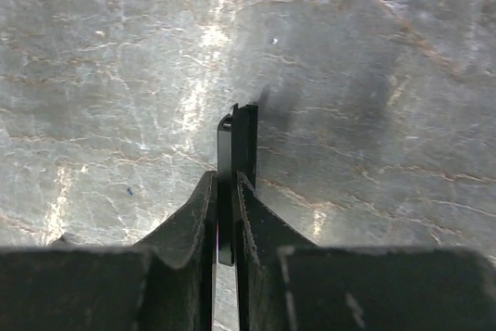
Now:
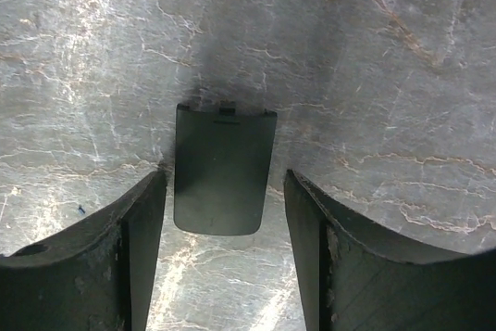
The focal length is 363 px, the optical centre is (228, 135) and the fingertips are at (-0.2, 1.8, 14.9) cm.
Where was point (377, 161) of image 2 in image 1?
[398, 173]
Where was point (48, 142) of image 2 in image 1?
[109, 129]
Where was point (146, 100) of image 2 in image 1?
[181, 98]
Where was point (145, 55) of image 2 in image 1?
[182, 59]
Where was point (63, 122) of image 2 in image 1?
[120, 114]
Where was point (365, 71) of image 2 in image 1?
[378, 78]
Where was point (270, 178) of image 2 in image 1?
[288, 179]
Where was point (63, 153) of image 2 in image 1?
[119, 140]
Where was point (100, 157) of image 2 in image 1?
[145, 145]
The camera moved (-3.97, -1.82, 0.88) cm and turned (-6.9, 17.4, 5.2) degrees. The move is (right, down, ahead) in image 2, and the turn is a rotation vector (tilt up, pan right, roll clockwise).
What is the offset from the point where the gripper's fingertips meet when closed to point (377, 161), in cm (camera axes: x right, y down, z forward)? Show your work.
Same point in image 1: (398, 173)
Lens distortion: small
Corrected for the turn = (398, 173) rotated by (6.9, -17.4, -5.2) degrees = (277, 118)
Disparity in x = 277 - 377 = -100 px
Pixels from centre = 277 - 228 = 49 px
Depth = (focal length * move right - pixels from centre * move ahead) / disparity = (363 * (-3.97) - 49 * 0.88) / (-100) = (-1441.11 - 43.12) / (-100) = -1484.23 / (-100) = 14.8 cm
Right of the camera = (x - centre x) * depth / focal length = (377 - 228) * 14.8 / 363 = 6.1 cm
Down from the camera = (y - centre y) * depth / focal length = (161 - 135) * 14.8 / 363 = 1.1 cm
Offset = (right, down, depth) - fingertips = (6.1, 1.1, 14.8) - (-0.2, 1.8, 14.9) = (6.3, -0.7, -0.1) cm
Between the fingers? no
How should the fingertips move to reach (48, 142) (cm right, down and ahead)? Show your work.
Same point in image 1: (109, 129)
Lens distortion: small
Corrected for the turn = (109, 129) rotated by (6.9, -17.4, -5.2) degrees = (-35, 98)
Disparity in x = -35 - 48 = -83 px
Pixels from centre = -35 - 228 = -263 px
Depth = (focal length * move right - pixels from centre * move ahead) / disparity = (363 * (-3.97) - (-263) * 0.88) / (-83) = (-1441.11 - (-231.44)) / (-83) = -1209.67 / (-83) = 14.6 cm
Right of the camera = (x - centre x) * depth / focal length = (48 - 228) * 14.6 / 363 = -7.2 cm
Down from the camera = (y - centre y) * depth / focal length = (142 - 135) * 14.6 / 363 = 0.3 cm
Offset = (right, down, depth) - fingertips = (-7.2, 0.3, 14.6) - (-0.2, 1.8, 14.9) = (-7.0, -1.5, -0.3) cm
Between the fingers? no
